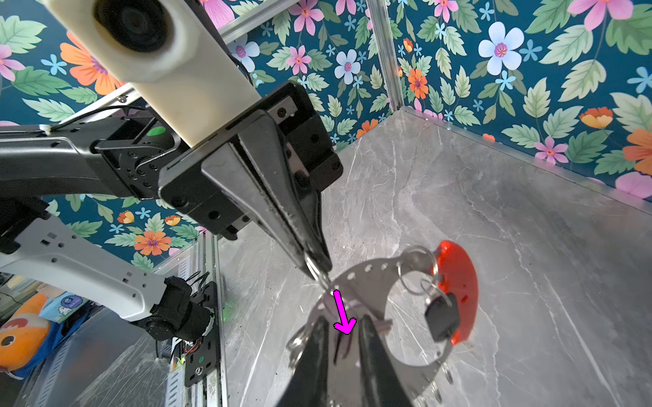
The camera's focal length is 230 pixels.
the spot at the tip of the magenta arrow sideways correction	right: 0.003m
